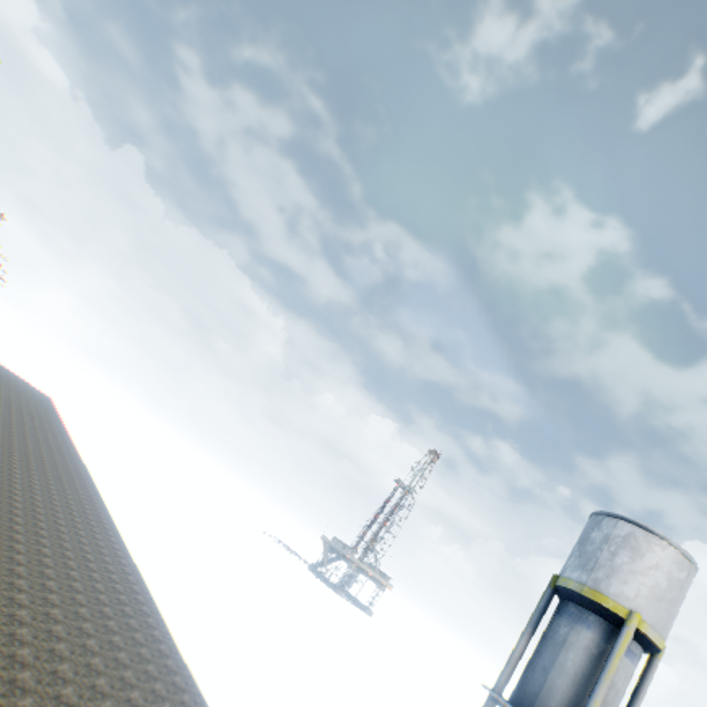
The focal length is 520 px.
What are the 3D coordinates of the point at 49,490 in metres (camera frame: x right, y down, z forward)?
(-15.25, 7.24, 28.60)

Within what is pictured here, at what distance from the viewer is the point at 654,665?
53.2 ft

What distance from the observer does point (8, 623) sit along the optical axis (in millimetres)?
13388

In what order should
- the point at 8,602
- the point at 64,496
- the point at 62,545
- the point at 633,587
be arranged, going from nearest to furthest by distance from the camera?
the point at 8,602, the point at 633,587, the point at 62,545, the point at 64,496

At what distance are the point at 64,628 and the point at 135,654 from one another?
7.91ft

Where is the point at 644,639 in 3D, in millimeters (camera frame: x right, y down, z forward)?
(9831, 9637, 15580)

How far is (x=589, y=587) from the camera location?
16545 mm

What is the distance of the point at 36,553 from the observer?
18953 millimetres

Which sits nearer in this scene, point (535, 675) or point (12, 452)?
point (535, 675)

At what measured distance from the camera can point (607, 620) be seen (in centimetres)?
1600

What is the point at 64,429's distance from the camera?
2199 inches

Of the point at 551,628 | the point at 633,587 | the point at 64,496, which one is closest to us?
the point at 633,587

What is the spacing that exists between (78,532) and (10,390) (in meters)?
38.6

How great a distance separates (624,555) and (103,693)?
52.5 feet

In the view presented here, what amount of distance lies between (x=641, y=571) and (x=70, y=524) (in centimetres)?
2426

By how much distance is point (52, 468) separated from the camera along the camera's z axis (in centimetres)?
3418

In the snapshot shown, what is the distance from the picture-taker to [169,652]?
58.9 feet

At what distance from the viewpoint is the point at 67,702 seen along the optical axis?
38.2 feet

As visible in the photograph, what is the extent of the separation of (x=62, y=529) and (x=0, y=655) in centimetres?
1266

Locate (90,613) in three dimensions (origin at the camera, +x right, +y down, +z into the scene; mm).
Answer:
(-8046, 8259, 16929)

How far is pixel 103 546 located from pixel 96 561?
2.84 metres

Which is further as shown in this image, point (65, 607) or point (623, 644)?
point (65, 607)

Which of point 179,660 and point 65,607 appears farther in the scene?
point 179,660
